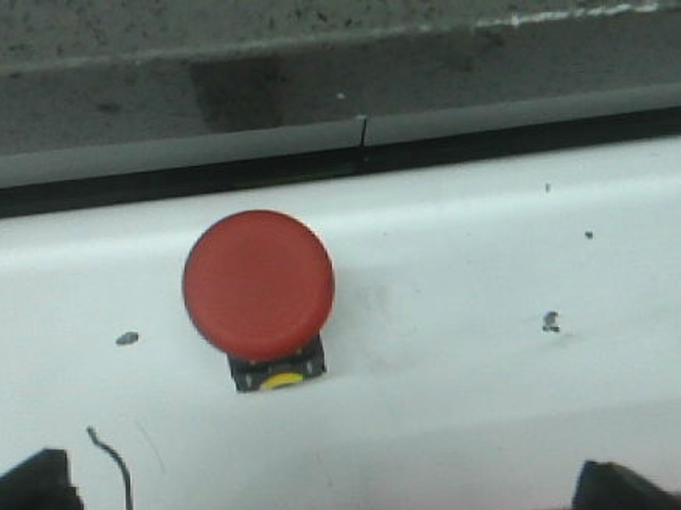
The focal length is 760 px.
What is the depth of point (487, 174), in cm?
28.1
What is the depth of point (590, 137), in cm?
28.5
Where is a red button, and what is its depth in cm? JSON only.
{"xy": [259, 270], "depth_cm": 19.3}
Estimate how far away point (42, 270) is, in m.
0.267
